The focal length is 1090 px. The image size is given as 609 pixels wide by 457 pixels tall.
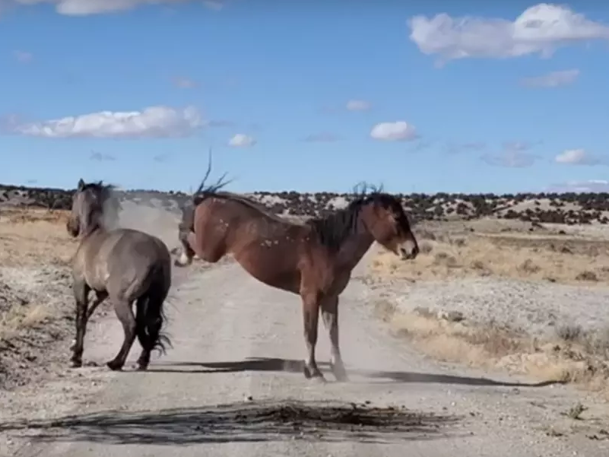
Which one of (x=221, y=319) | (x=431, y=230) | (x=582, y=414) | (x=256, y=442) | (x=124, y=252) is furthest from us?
(x=431, y=230)

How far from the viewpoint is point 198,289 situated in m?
27.3

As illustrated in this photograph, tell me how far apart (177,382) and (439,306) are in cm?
1428

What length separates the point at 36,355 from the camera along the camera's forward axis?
14295 mm

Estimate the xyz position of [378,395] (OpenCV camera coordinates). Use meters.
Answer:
(0.80, 1.82, 11.83)

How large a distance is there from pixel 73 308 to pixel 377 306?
7621 mm

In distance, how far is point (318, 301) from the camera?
42.7 ft

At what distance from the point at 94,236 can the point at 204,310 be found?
25.5 feet

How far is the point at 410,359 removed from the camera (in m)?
16.0

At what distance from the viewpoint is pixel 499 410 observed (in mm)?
11074

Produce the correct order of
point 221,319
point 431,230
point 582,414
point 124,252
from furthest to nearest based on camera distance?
point 431,230, point 221,319, point 124,252, point 582,414

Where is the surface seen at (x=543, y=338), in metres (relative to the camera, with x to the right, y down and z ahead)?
(4.59, 2.12, 20.91)

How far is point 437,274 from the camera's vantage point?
121 feet

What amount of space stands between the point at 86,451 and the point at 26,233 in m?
41.5

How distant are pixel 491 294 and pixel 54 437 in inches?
847

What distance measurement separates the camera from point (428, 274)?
3673cm

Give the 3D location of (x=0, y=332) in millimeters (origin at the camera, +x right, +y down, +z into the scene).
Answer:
(-4233, 1450, 15166)

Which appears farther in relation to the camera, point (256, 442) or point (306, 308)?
point (306, 308)

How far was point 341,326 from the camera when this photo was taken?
20.1 meters

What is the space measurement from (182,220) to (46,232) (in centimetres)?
3824

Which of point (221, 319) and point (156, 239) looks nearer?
point (156, 239)

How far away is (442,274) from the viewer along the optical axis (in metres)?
37.2

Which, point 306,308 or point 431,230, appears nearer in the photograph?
point 306,308
